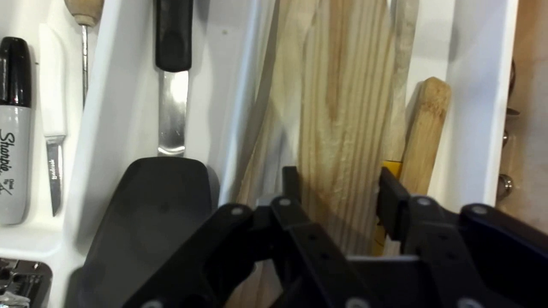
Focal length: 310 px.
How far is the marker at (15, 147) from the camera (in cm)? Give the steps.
Real size: about 13.8 cm
Endpoints: (15, 37), (15, 223)
Size in the image = 223 - 37 = 186 px
Distance = focal length * real size / size in the image = 310 * 13.8 / 186 = 23.0 cm
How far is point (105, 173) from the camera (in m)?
0.223
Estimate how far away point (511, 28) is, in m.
0.234
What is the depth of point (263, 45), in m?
0.235
